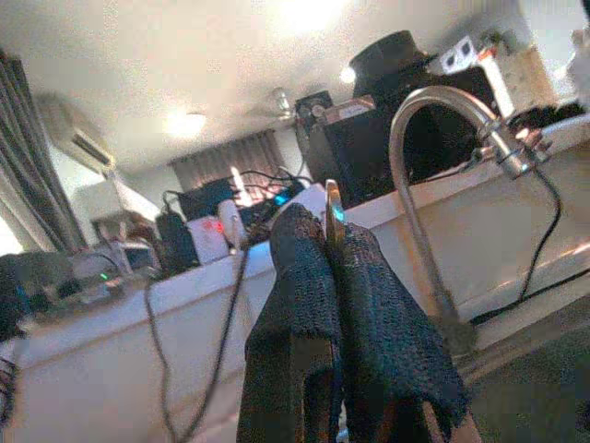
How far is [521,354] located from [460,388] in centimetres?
49.8

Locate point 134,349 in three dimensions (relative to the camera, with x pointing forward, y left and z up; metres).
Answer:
(0.449, 0.199, -0.152)

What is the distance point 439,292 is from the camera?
49.7 cm

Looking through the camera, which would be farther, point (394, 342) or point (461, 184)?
point (461, 184)

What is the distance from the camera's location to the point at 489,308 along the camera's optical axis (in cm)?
56.3

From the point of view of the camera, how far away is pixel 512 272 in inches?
22.81

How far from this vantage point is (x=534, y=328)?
492 millimetres

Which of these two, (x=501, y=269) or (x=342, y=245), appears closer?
(x=342, y=245)

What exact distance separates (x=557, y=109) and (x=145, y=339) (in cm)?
78.5

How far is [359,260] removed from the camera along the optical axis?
0.256 ft

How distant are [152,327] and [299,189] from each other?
0.248 m

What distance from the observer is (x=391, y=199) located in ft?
1.713

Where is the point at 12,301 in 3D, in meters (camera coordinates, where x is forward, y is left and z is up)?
(0.458, 0.354, -0.096)

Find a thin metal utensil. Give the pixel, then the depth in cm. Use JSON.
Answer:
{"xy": [332, 215], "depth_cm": 9.5}

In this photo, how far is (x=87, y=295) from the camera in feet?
1.321

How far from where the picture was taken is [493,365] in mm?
462

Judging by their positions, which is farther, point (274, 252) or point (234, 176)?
point (234, 176)

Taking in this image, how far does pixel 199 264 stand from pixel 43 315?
7.49 inches
